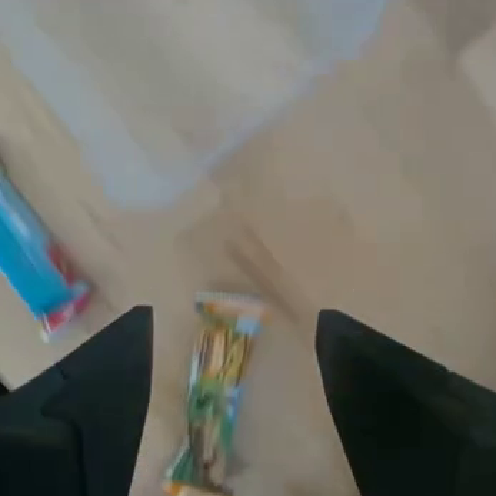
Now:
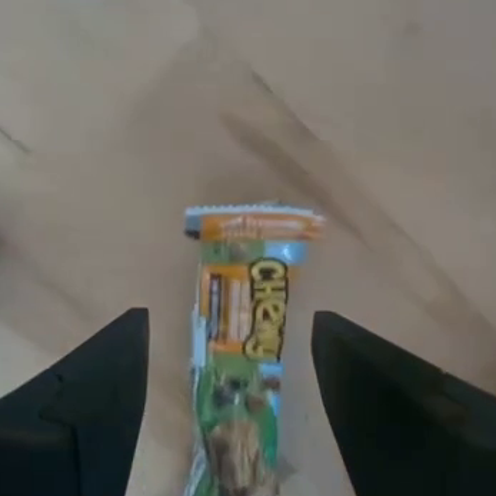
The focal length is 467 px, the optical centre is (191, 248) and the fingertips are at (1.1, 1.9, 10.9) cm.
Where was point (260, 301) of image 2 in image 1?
[229, 350]
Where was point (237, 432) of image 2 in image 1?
[208, 426]
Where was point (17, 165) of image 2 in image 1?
[113, 255]
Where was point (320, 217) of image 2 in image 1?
[271, 308]
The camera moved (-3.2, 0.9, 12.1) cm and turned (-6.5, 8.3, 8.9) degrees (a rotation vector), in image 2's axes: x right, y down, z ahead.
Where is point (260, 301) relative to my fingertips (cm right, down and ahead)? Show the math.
Same point in image 1: (229, 350)
Lens distortion: small
With the camera's turn undone = (229, 350) rotated by (6.5, -8.3, -8.9) degrees = (172, 294)
Parallax in x = 172 − 260 = -88 px
Pixels from centre = 172 − 191 = -19 px
Depth = (focal length × move right − pixels from centre × move ahead) / parallax = (467 × (-3.2) − (-19) × 12.1) / (-88) = (-1494.4 − (-229.9)) / (-88) = -1264.5 / (-88) = 14.4 cm
Right of the camera = (x − centre x) × depth / focal length = (260 − 191) × 14.4 / 467 = 2.1 cm
Down from the camera = (y − centre y) × depth / focal length = (301 − 248) × 14.4 / 467 = 1.6 cm
Offset = (right, down, depth) − fingertips = (2.1, 1.6, 14.4) − (1.1, 1.9, 10.9) = (1.0, -0.3, 3.5) cm
Would the fingertips close on that exact spot? no
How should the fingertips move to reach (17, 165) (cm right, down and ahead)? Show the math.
Same point in image 1: (113, 255)
Lens distortion: small
With the camera's turn undone = (113, 255) rotated by (6.5, -8.3, -8.9) degrees = (39, 219)
Parallax in y = 219 − 165 = 54 px
Pixels from centre = 219 − 248 = -29 px
Depth = (focal length × move down − pixels from centre × move ahead) / parallax = (467 × 0.9 − (-29) × 12.1) / 54 = (420.3 − (-350.9)) / 54 = 771.2 / 54 = 14.3 cm
Right of the camera = (x − centre x) × depth / focal length = (17 − 191) × 14.3 / 467 = -5.3 cm
Down from the camera = (y − centre y) × depth / focal length = (165 − 248) × 14.3 / 467 = -2.5 cm
Offset = (right, down, depth) − fingertips = (-5.3, -2.5, 14.3) − (1.1, 1.9, 10.9) = (-6.4, -4.4, 3.4) cm
Would the fingertips close on that exact spot? no
